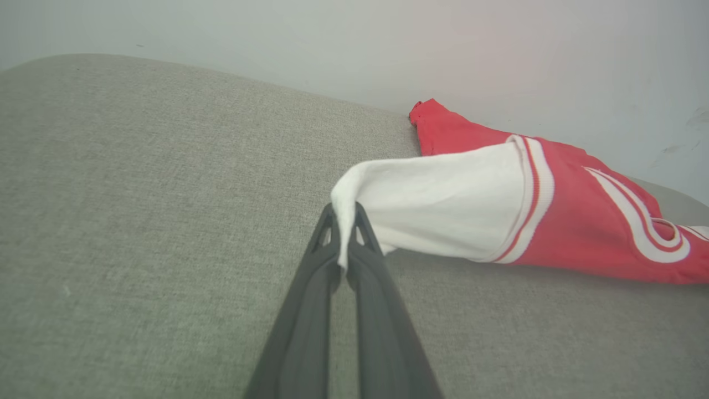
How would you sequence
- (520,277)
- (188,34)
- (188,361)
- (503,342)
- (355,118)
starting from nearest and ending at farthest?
(188,361), (503,342), (520,277), (355,118), (188,34)

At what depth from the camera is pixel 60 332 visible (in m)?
0.109

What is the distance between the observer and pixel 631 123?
53.5cm

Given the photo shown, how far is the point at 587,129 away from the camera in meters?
0.547

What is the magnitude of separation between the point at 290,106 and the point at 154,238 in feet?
0.600

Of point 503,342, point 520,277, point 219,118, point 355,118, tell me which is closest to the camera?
point 503,342

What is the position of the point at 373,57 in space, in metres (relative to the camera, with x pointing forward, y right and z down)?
(0.444, 0.036, -0.220)

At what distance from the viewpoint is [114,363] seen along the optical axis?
108 mm

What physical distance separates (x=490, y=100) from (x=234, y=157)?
1.565 ft

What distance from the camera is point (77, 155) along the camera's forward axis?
0.174 meters

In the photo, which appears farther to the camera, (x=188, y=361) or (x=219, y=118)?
(x=219, y=118)

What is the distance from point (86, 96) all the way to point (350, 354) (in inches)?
11.38

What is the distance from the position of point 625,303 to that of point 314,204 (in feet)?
0.836

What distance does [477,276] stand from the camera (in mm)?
183

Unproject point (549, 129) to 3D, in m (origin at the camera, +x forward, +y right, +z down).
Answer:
(0.545, 0.405, -0.126)

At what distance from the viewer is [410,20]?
16.04 inches

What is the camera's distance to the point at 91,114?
0.205 m

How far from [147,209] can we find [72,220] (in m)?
0.036

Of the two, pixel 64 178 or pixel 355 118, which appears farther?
pixel 355 118

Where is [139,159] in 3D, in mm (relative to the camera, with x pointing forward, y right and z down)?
(182, -145, -21)

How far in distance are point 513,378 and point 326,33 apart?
0.461 m

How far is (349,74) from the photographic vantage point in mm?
463

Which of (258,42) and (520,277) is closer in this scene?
(520,277)
